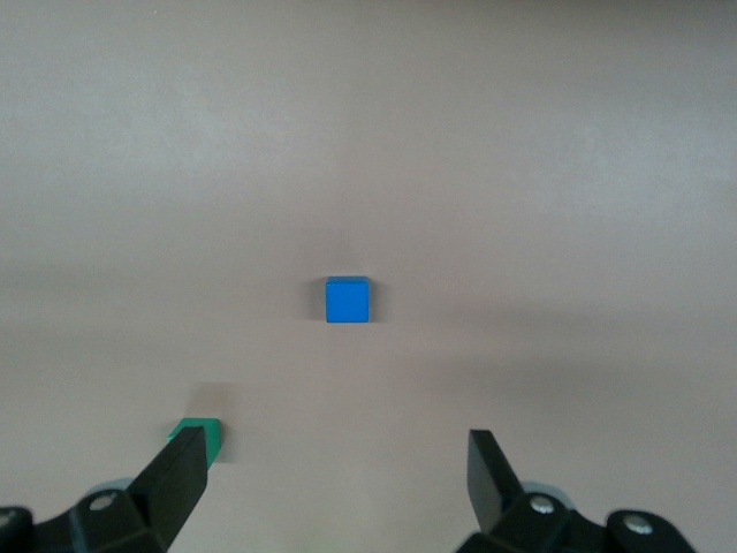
<question>I need the actual distance from pixel (686, 202) to pixel (61, 429), not the on-screen one. I need it in millimetres.</question>
<answer>about 886 mm</answer>
<question>I'd like the distance from the camera to pixel (553, 207). I need it in millimetres.</question>
<answer>about 564 mm</answer>
<question>is pixel (149, 504) behind pixel (61, 429) depth-wise</question>
<answer>no</answer>
<question>How far is pixel (641, 340) from me, looking through this camera (millimetres)?</question>
<answer>about 600 mm</answer>
<question>How far does pixel (174, 226) sit from pixel (553, 207) (millimetres)?</question>
<answer>about 479 mm</answer>
<question>How far does pixel (686, 202) lie from the point of view of this shot (millimetres)?</question>
<answer>about 566 mm</answer>
<question>What's the camera's distance to pixel (30, 423) (millimetres)?</question>
<answer>about 605 mm</answer>
<question>What's the depth to pixel (174, 226) (millimetres)?</question>
<answer>about 558 mm</answer>
